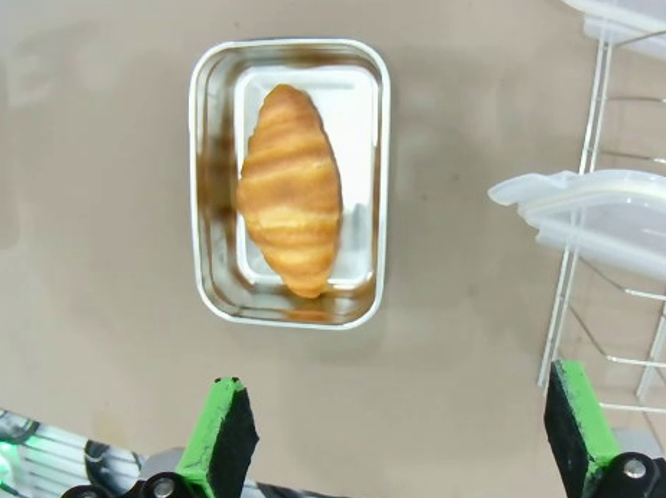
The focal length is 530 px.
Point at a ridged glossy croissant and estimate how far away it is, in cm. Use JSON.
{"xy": [289, 190], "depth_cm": 32.8}
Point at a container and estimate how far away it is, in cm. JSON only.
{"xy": [342, 75], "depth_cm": 35.2}
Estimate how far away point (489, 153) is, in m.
0.36
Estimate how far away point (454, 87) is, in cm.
34.8
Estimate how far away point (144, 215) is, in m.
0.39
